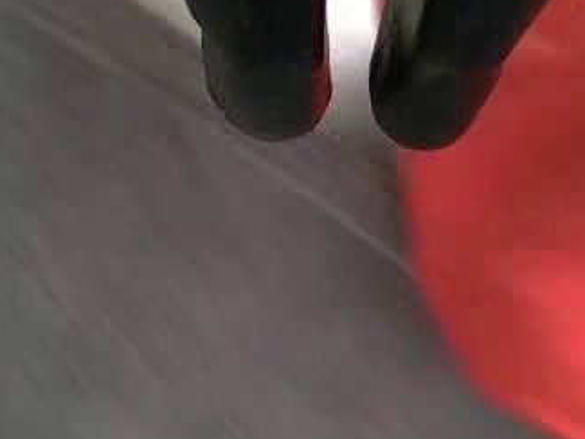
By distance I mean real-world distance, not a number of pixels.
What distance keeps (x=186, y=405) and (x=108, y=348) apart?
27 millimetres

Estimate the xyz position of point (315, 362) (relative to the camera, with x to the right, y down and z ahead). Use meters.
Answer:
(0.008, 0.044, 0.224)

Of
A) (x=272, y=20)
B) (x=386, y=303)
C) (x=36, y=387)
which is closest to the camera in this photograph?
(x=272, y=20)

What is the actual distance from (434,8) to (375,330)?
0.598 feet

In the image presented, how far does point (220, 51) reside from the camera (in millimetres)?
74

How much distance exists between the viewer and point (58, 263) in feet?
0.686

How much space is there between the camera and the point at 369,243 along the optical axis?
0.265 m

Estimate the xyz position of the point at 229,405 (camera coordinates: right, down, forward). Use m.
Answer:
(-0.018, 0.053, 0.213)

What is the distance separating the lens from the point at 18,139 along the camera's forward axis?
0.218m

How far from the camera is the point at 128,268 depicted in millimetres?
215

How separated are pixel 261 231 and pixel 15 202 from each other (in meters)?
0.077

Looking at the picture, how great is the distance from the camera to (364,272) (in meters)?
0.252

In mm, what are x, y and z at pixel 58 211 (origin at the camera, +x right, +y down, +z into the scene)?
(-68, -3, 214)

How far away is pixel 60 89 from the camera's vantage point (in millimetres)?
235

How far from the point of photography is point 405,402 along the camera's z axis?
228mm

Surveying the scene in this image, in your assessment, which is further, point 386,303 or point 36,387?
point 386,303

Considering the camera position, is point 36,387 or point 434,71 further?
point 36,387

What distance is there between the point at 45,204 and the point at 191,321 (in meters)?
0.055

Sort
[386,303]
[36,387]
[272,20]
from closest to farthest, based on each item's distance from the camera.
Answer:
[272,20]
[36,387]
[386,303]

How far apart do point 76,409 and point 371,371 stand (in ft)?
0.288

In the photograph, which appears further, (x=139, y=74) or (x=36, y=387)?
(x=139, y=74)

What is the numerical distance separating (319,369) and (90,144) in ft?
0.329

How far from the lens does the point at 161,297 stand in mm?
215
